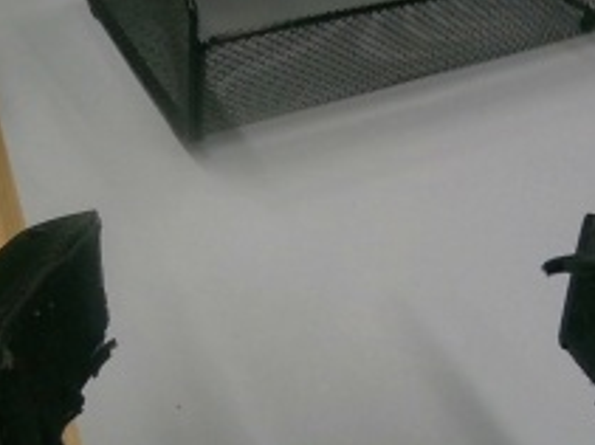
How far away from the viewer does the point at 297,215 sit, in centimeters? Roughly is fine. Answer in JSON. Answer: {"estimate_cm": 27}
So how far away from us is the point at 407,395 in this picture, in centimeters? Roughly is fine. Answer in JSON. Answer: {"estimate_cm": 21}
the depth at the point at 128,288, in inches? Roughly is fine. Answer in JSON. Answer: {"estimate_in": 9}
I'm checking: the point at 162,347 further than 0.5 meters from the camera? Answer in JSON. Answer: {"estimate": false}
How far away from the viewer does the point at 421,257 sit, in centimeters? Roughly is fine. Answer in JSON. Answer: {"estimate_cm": 26}
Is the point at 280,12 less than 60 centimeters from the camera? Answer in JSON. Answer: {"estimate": true}
